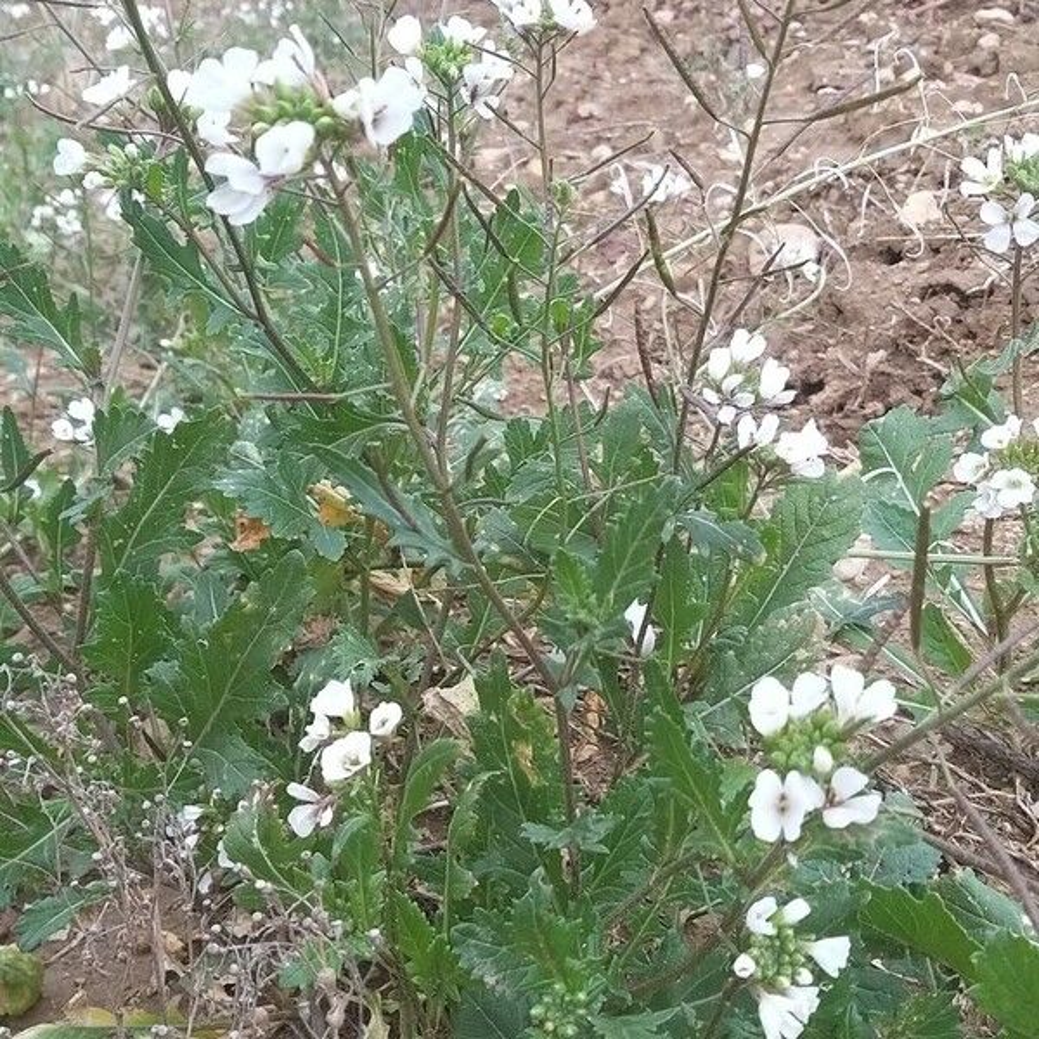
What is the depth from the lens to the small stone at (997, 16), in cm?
108.7
